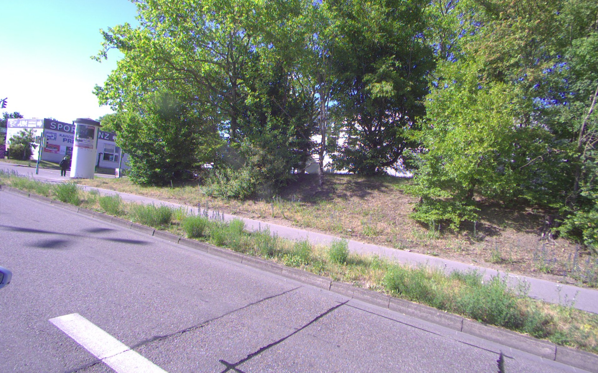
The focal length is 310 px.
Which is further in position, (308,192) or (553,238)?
(308,192)

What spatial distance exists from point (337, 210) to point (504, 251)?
5.54 meters

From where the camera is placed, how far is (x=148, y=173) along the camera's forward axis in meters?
16.6

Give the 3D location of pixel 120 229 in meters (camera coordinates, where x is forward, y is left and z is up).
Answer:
(8.13, 4.75, -0.89)

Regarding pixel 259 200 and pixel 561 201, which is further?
pixel 259 200

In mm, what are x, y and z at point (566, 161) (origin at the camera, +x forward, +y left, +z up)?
(8583, -7435, 902)

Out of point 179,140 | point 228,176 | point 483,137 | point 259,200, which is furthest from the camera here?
point 179,140

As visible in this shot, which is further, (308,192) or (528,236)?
(308,192)

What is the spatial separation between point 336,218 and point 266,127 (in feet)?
23.2

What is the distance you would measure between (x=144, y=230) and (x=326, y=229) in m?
5.45

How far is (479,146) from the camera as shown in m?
8.40

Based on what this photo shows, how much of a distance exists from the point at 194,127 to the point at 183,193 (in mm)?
3905

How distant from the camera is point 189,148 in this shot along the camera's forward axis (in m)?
17.7

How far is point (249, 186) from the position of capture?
545 inches

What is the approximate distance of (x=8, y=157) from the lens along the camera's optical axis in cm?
4251

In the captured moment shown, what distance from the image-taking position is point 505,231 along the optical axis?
9.41m

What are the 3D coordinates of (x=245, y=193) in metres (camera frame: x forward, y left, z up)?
(13.80, 2.46, 0.07)

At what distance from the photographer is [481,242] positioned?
9003 mm

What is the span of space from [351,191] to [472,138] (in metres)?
5.83

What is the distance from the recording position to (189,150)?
17667 millimetres

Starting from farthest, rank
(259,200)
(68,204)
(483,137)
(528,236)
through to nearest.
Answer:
1. (259,200)
2. (68,204)
3. (528,236)
4. (483,137)

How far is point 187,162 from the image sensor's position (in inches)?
647

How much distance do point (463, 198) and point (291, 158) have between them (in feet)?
27.1
